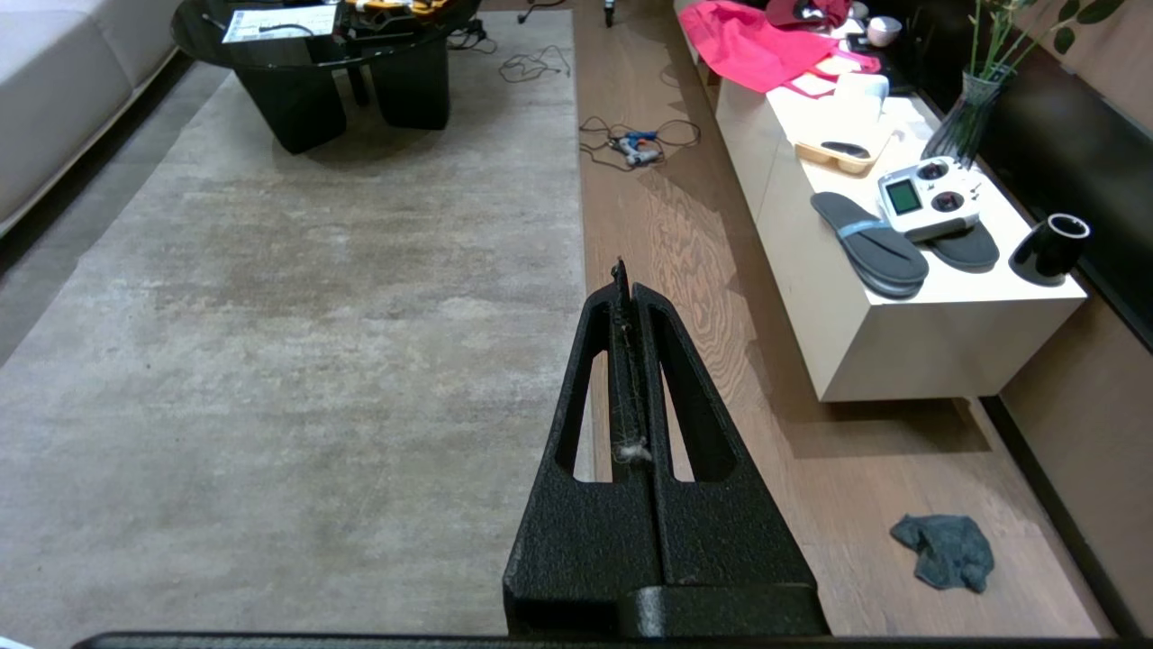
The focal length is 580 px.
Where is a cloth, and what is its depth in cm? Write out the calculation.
Location: (944, 549)
Opposite edges: (941, 589), (943, 515)
Apparent size = sqrt((943 - 941)^2 + (589 - 515)^2) = 74 px
Actual size: about 13.3 cm
Depth = focal length * actual size / apparent size = 580 * 13.3 / 74 = 104.2 cm
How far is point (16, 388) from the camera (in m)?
1.36
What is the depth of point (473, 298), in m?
1.54
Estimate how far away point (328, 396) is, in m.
1.34
